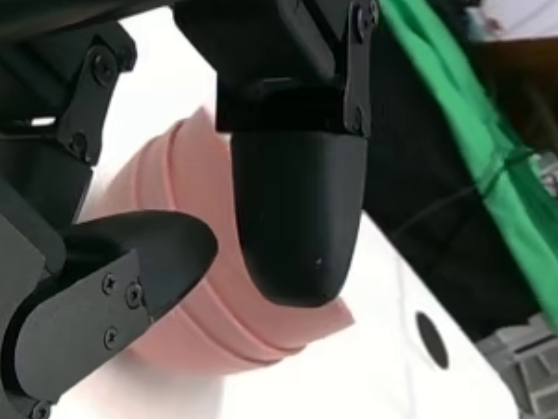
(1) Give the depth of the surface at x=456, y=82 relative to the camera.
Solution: approx. 986 millimetres
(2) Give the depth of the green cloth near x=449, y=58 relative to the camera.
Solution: approx. 1013 millimetres
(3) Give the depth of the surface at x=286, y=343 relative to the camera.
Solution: approx. 306 millimetres
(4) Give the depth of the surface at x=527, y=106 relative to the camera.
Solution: approx. 1197 millimetres
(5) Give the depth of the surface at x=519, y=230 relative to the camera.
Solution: approx. 1064 millimetres
